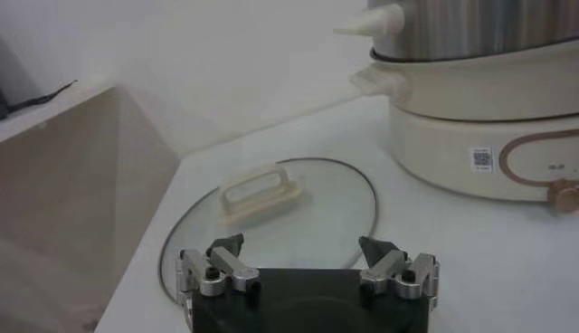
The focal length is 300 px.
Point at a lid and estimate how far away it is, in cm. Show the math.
Location: (302, 217)
Opposite edges: (166, 240), (377, 203)
Apparent size = sqrt((377 - 166)^2 + (240 - 203)^2) = 214 px
True size ≈ 27.9 cm
Depth = focal length * true size / apparent size = 300 * 27.9 / 214 = 39.1 cm
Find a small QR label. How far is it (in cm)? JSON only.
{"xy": [481, 153], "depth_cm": 26.7}
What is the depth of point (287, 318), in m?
0.12
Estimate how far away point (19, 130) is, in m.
0.37
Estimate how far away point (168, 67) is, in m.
0.60
